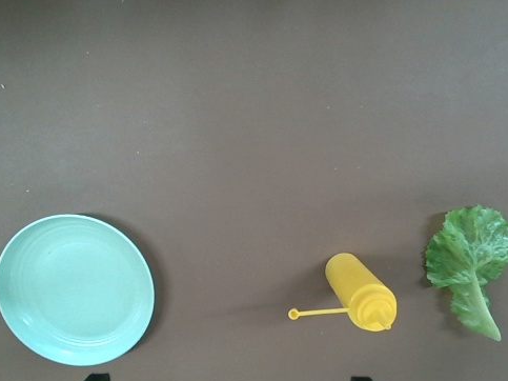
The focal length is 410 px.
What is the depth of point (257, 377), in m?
0.56
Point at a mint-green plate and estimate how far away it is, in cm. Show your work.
Pixel: (73, 280)
Opposite edges: (17, 232), (131, 346)
Span in the image = sqrt((131 - 17)^2 + (346 - 232)^2) = 161 px
Physical span ≈ 19.9 cm
Depth = focal length * physical span / span in the image = 410 * 19.9 / 161 = 50.7 cm
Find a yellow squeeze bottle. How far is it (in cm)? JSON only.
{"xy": [369, 303], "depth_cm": 38.5}
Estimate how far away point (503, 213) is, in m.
0.52
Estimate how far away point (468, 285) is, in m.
0.51
